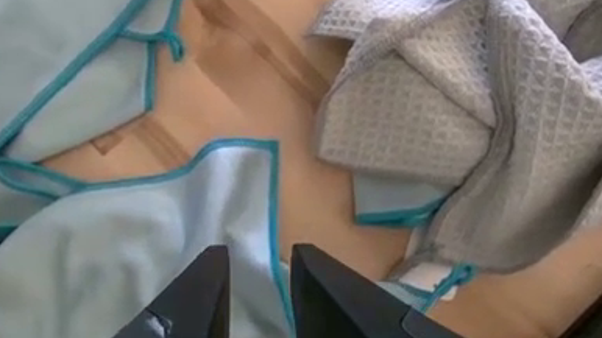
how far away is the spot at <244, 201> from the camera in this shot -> roughly 309 mm
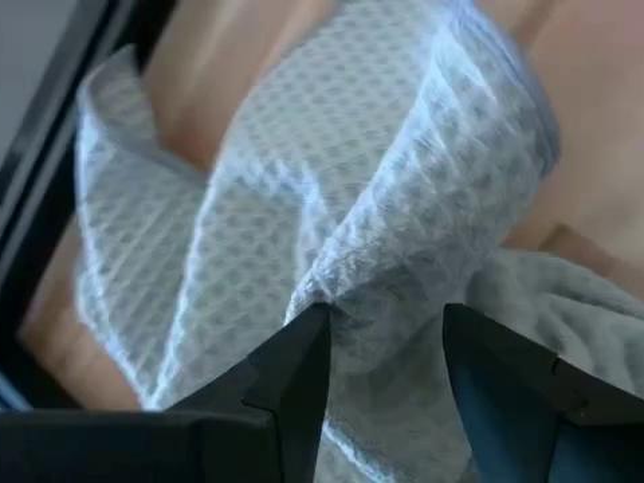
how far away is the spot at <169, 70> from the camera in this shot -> roughly 204 mm
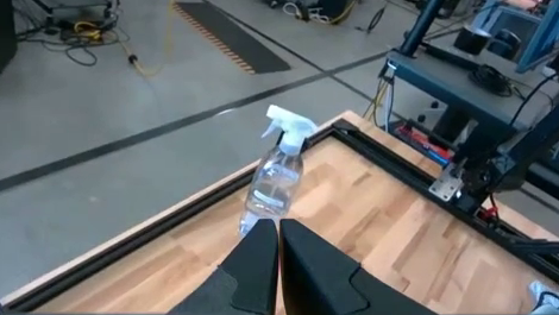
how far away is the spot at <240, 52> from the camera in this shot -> roughly 3453 mm
